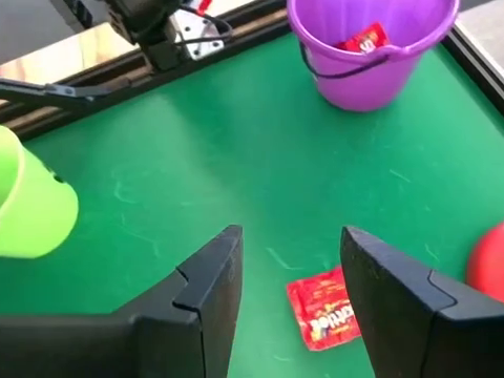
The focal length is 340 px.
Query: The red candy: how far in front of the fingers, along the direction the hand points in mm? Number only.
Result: 187
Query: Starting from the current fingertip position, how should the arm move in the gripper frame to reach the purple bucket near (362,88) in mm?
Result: right: 92, up: 27 and forward: 293
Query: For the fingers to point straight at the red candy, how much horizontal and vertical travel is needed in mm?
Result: right: 47 and down: 182
